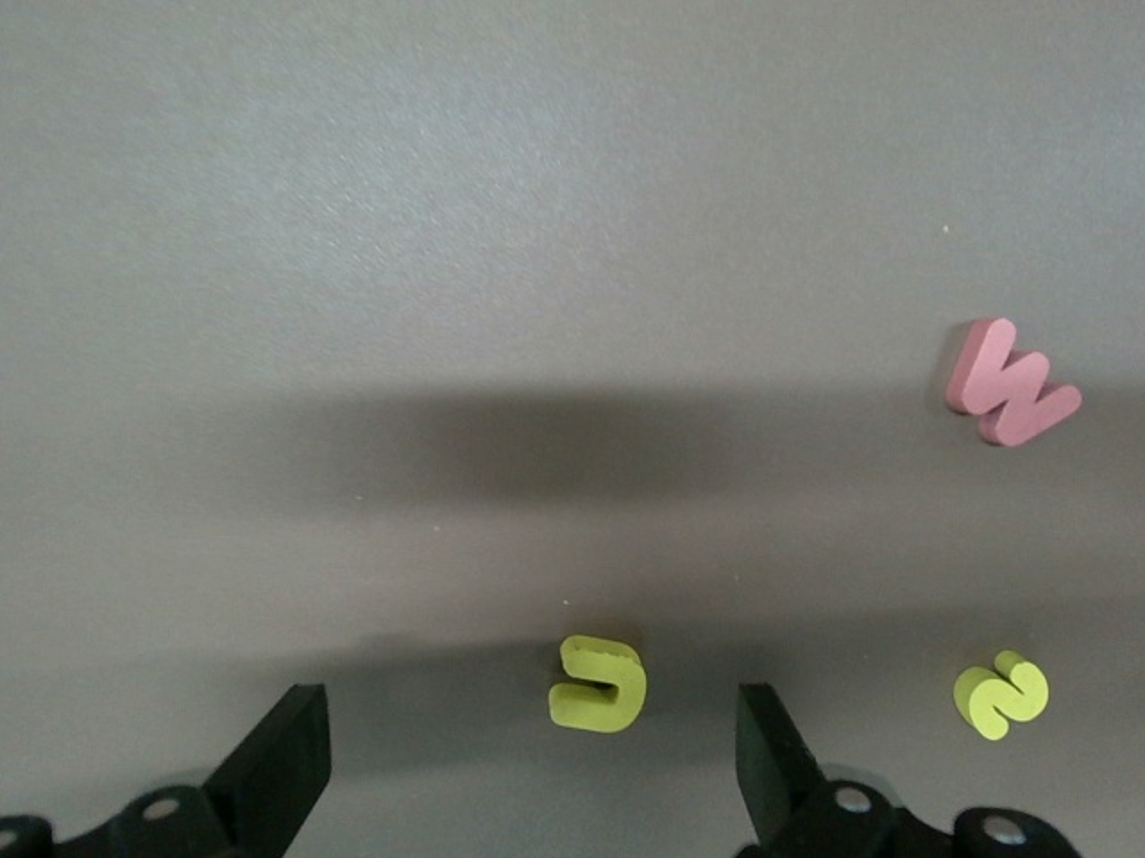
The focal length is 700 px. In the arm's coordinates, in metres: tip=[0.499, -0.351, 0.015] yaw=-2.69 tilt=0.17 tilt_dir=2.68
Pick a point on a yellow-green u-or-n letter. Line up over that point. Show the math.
Yellow-green u-or-n letter: at (596, 685)
Spot straight below the gripper: (530, 645)
Offset right in the picture ≈ 0.018 m
Offset up in the picture ≈ -0.013 m
Picture right, in the arm's axes = (cos(yaw), sin(yaw)) = (cos(-2.69), sin(-2.69)) = (-0.900, -0.436)
Picture up, in the arm's axes = (-sin(yaw), cos(yaw)) = (0.436, -0.900)
Move = offset right × picture right + offset up × picture up = 0.018 × (-0.900, -0.436) + (-0.013) × (0.436, -0.900) = (-0.022, 0.004) m
New position = tip + move = (0.499, -0.351) + (-0.022, 0.004) = (0.477, -0.347) m
Length of the move = √((-0.022)² + 0.004²) = 0.022 m
Lined up to begin with (within 0.02 m)? 0.022 ≥ 0.02, so no
